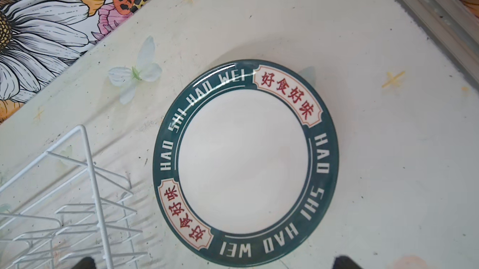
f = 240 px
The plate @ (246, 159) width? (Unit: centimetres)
I'd put it at 19.7 cm.
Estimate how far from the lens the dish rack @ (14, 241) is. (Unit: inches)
Close to 17.1 in.
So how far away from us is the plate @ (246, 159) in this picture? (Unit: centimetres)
About 26.8 cm from the camera.
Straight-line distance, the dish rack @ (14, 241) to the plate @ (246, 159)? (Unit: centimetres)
About 45.6 cm.
